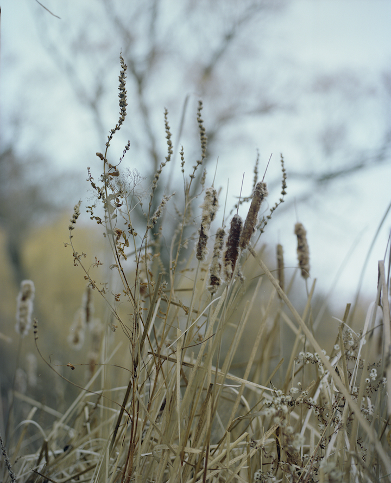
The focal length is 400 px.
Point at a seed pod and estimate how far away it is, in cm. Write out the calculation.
Location: (207, 220)
Edge pixels: (200, 261), (213, 187)
Span in pixels = √((213 − 200)² + (261 − 187)²) = 75 px
Real span ≈ 15.0 cm
Depth = focal length × real span / span in pixels = 400 × 15.0 / 75 = 80.0 cm
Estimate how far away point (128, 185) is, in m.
0.809
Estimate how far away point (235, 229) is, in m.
0.759
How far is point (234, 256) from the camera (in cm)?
76.5
